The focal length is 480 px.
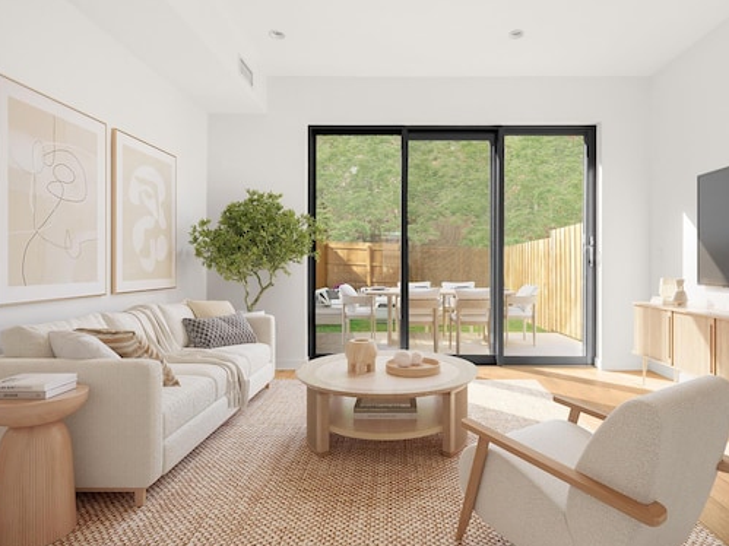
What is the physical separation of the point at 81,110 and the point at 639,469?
352 cm

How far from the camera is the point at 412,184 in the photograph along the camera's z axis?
5026mm

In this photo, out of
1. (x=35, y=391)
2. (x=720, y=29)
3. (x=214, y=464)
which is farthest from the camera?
(x=720, y=29)

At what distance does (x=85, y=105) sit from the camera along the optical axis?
3184mm

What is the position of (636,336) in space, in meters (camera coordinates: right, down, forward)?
(2.43, 0.57, 4.09)

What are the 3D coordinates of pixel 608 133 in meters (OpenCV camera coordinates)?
(2.51, -1.43, 4.67)

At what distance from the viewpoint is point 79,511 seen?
2.23 meters

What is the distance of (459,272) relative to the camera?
5036 mm

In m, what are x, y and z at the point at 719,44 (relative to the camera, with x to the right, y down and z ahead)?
(2.88, -1.85, 3.59)

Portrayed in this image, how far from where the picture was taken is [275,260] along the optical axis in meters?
4.39

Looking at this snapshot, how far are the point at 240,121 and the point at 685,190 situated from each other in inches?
171

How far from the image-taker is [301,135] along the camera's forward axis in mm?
4947

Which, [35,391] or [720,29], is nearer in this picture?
[35,391]

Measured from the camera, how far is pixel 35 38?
276 centimetres

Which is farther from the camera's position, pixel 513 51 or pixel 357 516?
pixel 513 51

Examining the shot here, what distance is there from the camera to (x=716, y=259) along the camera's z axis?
140 inches

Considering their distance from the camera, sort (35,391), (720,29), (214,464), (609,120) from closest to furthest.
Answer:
(35,391) < (214,464) < (720,29) < (609,120)

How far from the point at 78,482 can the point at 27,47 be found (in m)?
2.27

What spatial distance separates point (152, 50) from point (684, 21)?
414 centimetres

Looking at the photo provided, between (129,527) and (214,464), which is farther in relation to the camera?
(214,464)

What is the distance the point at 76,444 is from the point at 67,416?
139 millimetres

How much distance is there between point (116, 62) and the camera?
350cm

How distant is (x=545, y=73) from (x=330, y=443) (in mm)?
4048
